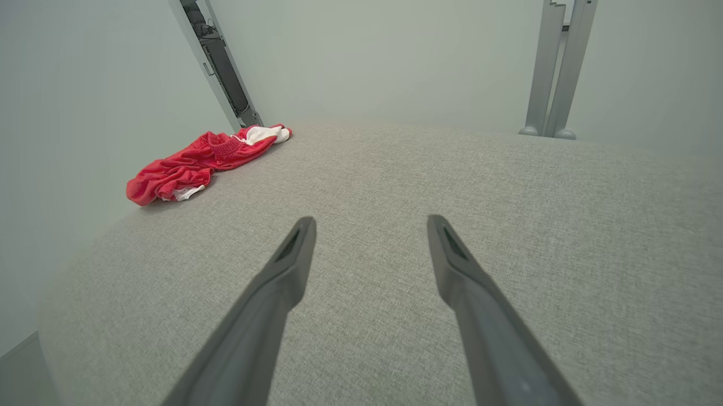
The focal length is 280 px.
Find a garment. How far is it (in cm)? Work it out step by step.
Position in the image: (177, 175)
Edges: (132, 200), (267, 127)
Apparent span = sqrt((267 - 132)^2 + (200 - 127)^2) = 153 px
True span ≈ 21.0 cm
Distance from the camera = focal length * true span / apparent span = 280 * 21.0 / 153 = 38.4 cm
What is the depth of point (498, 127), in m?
0.644
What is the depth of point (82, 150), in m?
0.634
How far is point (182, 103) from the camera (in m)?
0.777
